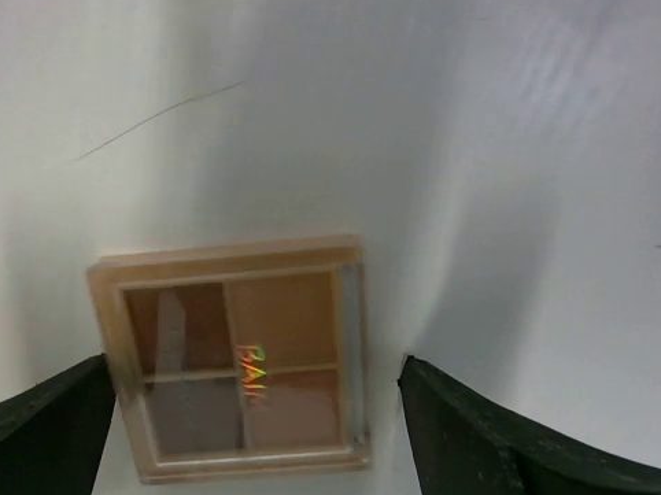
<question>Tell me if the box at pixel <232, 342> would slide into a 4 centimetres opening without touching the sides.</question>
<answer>no</answer>
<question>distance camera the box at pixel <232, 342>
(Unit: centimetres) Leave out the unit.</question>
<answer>14.4</answer>
